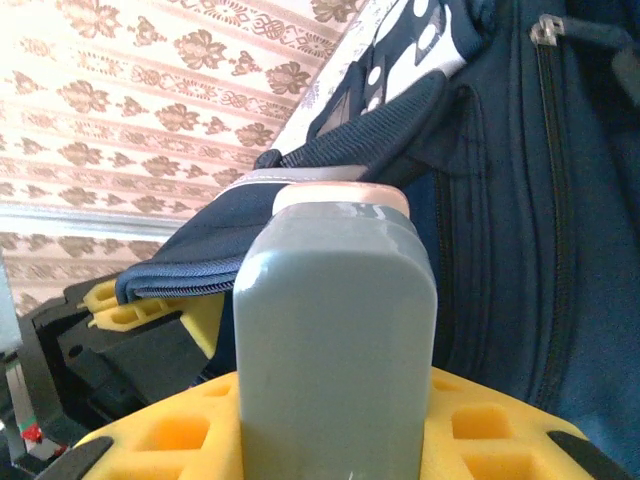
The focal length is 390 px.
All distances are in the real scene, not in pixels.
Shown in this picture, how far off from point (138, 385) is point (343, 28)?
52.8 centimetres

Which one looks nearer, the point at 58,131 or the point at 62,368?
the point at 62,368

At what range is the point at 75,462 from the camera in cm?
5.6

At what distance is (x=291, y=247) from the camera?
0.06 m

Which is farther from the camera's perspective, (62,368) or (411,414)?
(62,368)

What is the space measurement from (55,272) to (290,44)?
652 mm

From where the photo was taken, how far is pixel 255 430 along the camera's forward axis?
0.219 feet

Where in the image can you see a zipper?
(557, 180)

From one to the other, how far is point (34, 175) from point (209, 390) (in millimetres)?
821

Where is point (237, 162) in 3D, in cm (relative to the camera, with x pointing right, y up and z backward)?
(-17.0, 15.4, -77.8)

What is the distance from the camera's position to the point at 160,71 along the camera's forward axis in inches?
22.01

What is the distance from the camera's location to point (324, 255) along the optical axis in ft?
0.20

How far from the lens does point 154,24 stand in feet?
1.62

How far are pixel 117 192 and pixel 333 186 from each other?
32.66 inches

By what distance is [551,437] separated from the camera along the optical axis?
6.1 centimetres

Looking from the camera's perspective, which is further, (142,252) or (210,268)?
(142,252)

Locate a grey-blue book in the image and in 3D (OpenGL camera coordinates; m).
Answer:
(335,320), at (0.002, -0.013, -0.063)

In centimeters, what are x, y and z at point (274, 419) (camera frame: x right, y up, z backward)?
(-0.8, -3.1, -6.6)

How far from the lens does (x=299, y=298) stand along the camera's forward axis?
62 millimetres
